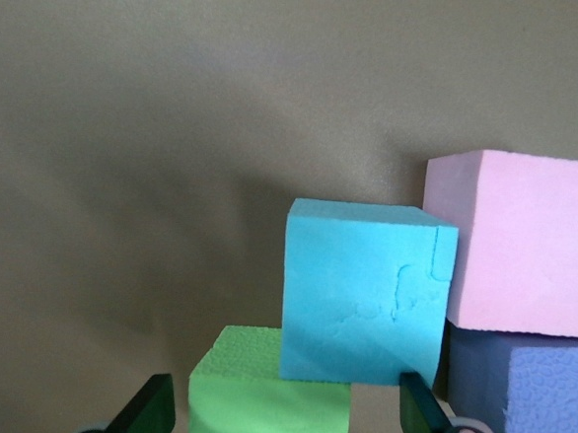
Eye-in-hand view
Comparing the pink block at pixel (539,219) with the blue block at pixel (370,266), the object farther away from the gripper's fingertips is the pink block.
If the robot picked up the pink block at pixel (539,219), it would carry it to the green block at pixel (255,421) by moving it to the left in the frame.
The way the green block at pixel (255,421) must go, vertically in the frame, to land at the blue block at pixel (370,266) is up.
